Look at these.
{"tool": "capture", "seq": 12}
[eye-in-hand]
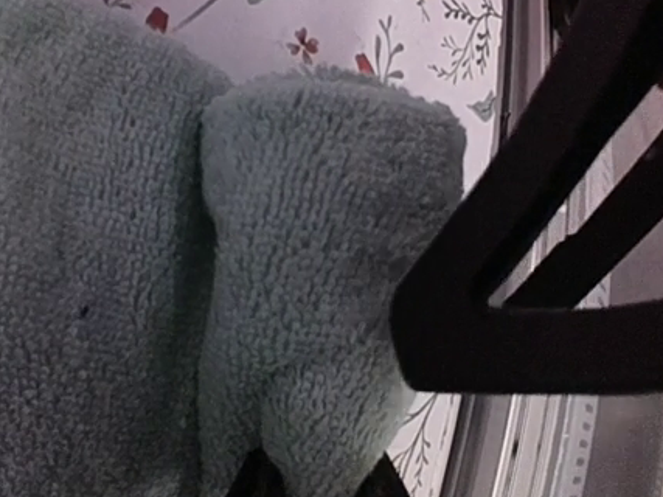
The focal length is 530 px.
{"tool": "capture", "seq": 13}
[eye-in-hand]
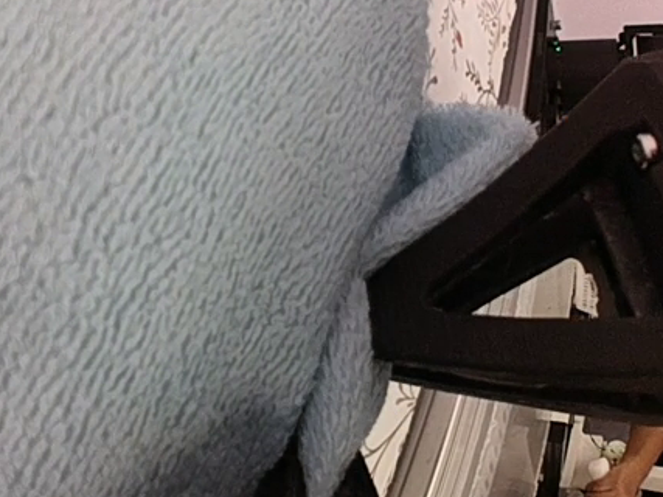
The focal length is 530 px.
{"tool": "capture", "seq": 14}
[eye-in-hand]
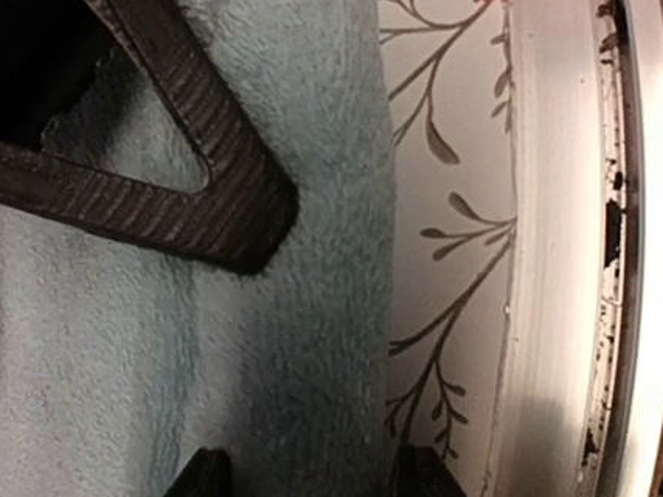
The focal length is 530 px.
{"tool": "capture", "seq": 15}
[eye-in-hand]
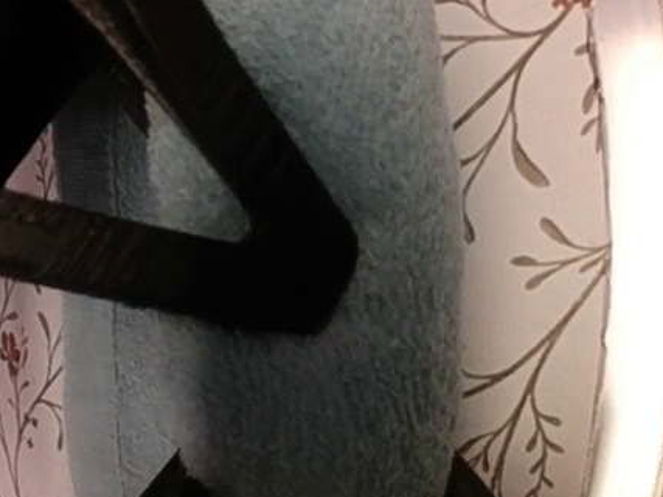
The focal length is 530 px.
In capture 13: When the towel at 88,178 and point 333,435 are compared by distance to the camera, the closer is the towel at 88,178.
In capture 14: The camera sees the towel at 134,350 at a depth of 12.5 cm.
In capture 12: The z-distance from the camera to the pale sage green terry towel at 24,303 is 7.3 cm.
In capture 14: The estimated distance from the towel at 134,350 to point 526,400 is 9.2 cm.
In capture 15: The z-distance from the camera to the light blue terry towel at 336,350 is 8.0 cm.
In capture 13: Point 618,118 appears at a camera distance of 8.5 cm.
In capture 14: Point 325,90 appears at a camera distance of 10.2 cm.
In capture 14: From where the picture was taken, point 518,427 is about 9.9 cm away.
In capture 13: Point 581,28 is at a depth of 57.9 cm.
